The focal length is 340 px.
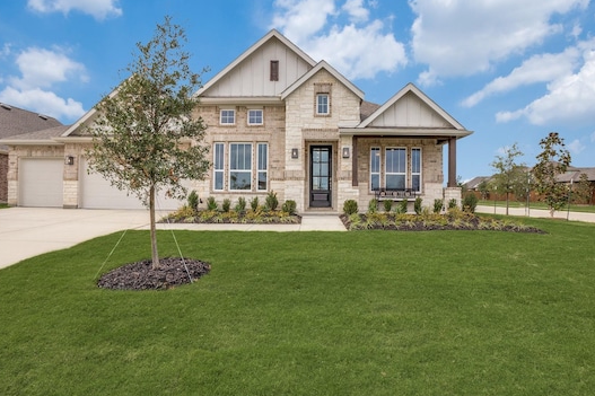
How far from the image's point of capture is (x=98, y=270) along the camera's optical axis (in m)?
6.10

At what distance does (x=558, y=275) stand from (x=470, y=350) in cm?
371

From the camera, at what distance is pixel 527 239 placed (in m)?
8.81

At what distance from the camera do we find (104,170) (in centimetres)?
558

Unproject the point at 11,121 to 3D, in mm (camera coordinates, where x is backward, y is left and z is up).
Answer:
(-23234, 19249, 5226)

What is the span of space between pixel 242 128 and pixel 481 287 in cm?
1244

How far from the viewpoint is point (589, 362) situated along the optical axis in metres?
3.24

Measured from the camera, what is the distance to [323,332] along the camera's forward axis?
379 cm

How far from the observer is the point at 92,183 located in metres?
17.1

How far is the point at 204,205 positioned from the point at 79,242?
7039 millimetres

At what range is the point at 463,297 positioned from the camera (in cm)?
478

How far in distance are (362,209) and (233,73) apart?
339 inches

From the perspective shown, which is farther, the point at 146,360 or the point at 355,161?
the point at 355,161

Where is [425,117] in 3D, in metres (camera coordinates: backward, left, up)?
(-14.10, -5.46, 3.44)

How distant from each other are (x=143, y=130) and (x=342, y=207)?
1014 centimetres

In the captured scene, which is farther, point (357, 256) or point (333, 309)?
point (357, 256)

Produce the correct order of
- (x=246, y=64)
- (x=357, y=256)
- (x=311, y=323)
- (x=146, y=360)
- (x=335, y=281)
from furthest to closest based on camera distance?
1. (x=246, y=64)
2. (x=357, y=256)
3. (x=335, y=281)
4. (x=311, y=323)
5. (x=146, y=360)

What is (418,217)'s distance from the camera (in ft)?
39.4

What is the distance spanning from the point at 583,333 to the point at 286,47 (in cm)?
1508

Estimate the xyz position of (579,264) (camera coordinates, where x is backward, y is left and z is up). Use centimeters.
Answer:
(-653, -559, -131)

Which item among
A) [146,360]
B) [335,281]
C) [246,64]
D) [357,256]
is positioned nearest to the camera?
[146,360]

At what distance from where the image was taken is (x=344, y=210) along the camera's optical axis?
45.6 ft
